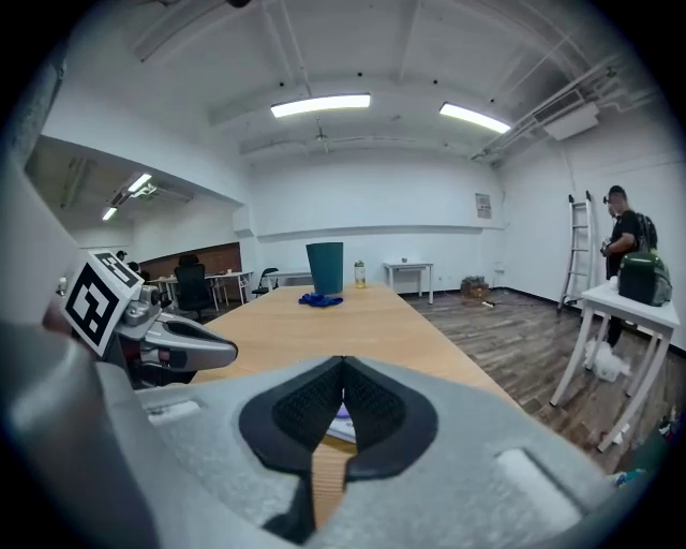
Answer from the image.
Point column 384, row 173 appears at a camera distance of 2784 millimeters.
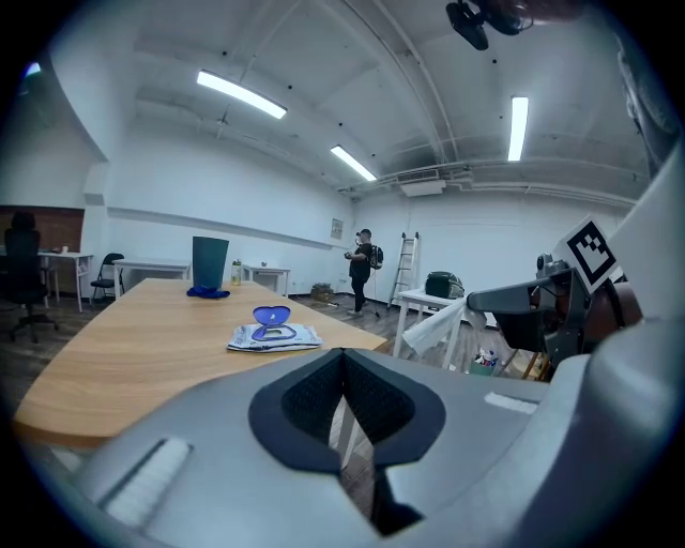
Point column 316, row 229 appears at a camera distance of 4026 millimeters.
